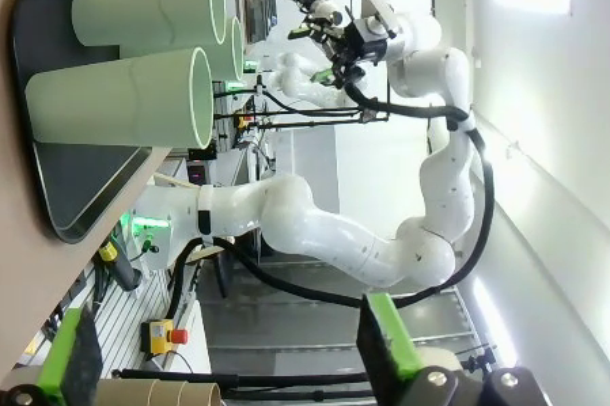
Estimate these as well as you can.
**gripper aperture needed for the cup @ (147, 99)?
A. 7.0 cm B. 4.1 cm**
A

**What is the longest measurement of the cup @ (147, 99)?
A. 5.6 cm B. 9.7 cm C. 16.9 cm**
C

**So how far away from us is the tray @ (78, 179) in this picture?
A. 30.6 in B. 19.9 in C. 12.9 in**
B

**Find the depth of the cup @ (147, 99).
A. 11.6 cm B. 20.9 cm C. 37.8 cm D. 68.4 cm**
C

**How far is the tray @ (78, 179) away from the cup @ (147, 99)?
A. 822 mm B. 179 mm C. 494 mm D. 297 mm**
B

